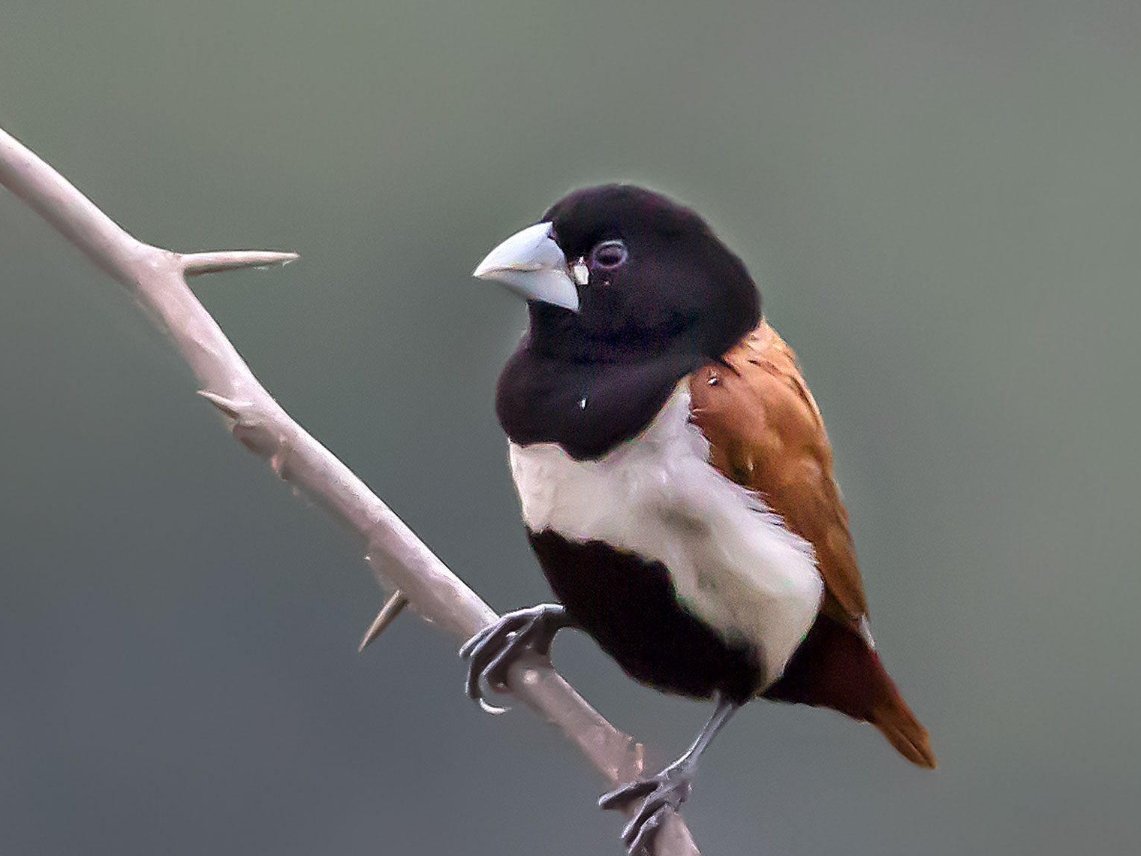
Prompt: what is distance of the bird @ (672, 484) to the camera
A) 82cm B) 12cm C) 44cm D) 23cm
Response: D

